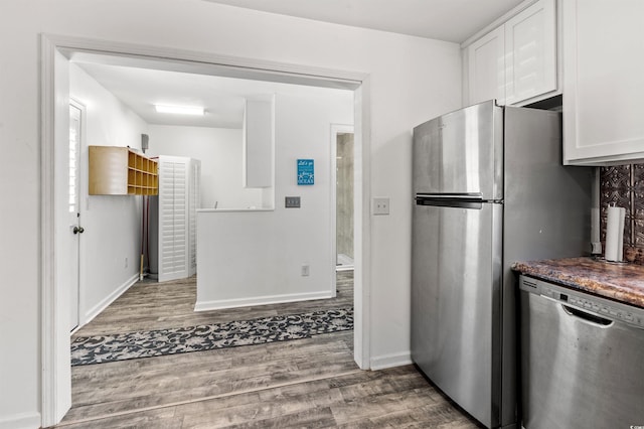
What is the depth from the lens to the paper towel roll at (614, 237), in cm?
162.8
